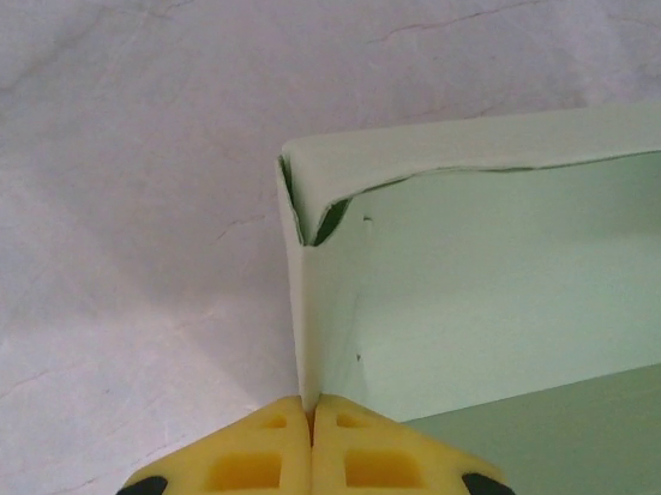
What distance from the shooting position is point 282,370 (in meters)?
0.146

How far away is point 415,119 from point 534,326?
7.8 cm

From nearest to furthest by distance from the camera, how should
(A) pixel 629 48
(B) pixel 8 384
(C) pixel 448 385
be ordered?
(B) pixel 8 384 < (C) pixel 448 385 < (A) pixel 629 48

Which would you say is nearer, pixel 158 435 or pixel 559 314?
pixel 158 435

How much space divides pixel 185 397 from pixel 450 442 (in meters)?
0.082

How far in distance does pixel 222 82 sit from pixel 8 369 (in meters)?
0.101

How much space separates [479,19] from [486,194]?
0.203 ft

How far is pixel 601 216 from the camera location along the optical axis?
0.504 ft

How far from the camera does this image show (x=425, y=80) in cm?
15.3

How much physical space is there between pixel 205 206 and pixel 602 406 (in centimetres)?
14.3

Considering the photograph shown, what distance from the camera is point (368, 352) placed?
14.3 centimetres

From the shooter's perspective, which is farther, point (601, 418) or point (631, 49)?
point (631, 49)

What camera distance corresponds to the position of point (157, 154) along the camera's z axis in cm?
13.2

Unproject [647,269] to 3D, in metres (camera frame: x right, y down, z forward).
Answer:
(0.107, 0.007, 0.163)

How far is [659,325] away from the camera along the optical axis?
0.170 m

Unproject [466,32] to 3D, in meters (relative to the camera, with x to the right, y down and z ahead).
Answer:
(0.044, -0.070, 0.156)

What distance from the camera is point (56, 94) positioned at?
4.87 inches

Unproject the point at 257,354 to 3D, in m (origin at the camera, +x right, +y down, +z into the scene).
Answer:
(-0.023, 0.033, 0.144)

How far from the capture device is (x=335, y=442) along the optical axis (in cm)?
7.1

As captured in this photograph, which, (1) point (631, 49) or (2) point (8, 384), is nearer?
(2) point (8, 384)

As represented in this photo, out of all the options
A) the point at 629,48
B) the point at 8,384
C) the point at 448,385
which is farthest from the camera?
the point at 629,48

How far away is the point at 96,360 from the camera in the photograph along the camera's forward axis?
13.1 cm

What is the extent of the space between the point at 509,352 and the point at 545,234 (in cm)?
4.0
